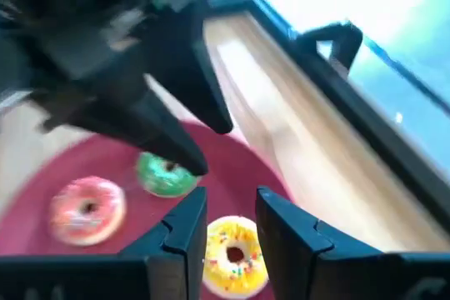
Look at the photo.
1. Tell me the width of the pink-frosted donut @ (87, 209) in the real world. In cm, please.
5.0 cm
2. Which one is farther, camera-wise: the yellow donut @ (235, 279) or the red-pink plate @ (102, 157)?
the red-pink plate
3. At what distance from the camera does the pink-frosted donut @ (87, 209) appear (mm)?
187 mm
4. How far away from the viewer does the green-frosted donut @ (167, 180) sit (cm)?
19.1 cm
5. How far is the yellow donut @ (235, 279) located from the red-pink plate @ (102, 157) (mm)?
131 mm
